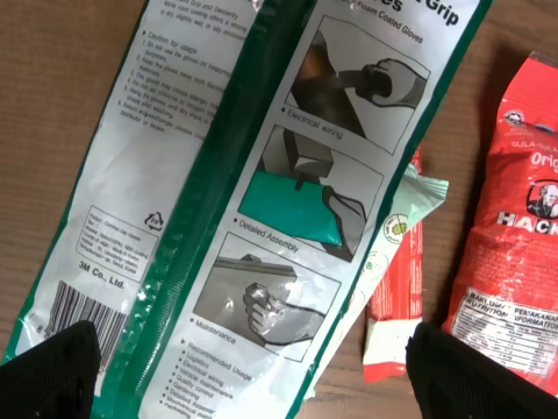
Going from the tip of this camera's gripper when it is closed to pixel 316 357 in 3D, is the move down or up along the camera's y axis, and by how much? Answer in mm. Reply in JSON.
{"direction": "down", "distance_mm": 27}

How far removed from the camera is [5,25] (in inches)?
6.30

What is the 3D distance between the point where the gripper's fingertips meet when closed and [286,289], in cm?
5.6

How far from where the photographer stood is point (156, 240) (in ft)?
0.497

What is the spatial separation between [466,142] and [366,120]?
0.249 ft

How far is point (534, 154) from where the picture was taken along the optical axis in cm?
17.2

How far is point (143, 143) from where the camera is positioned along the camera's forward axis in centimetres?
15.3

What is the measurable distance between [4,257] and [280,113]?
0.148 meters

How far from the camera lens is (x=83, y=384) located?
0.087 metres

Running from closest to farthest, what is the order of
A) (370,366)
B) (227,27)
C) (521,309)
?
(227,27) < (521,309) < (370,366)

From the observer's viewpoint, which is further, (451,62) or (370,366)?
(370,366)

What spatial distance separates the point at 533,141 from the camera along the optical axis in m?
0.174

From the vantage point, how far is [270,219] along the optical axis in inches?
5.84

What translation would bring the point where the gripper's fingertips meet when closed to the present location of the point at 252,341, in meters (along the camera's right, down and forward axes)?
(-0.003, 0.019, 0.057)

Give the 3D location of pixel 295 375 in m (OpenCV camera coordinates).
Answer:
(0.007, 0.068, 0.155)

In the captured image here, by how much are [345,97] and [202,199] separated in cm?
6.9

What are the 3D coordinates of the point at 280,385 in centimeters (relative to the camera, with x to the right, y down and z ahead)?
(0.0, 7.2, 15.5)

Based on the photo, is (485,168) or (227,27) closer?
(227,27)

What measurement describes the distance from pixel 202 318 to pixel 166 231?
39 millimetres

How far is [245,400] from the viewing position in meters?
0.154

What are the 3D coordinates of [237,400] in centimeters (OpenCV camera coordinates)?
(-1.7, 7.9, 15.4)

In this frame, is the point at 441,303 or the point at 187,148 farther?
the point at 441,303

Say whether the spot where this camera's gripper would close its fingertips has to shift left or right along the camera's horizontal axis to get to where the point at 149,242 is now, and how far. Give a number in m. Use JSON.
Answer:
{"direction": "left", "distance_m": 0.045}

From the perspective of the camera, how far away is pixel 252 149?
148 mm

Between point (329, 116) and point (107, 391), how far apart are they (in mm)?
149

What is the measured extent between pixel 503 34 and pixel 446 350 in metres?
0.177

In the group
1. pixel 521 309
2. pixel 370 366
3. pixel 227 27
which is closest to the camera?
pixel 227 27
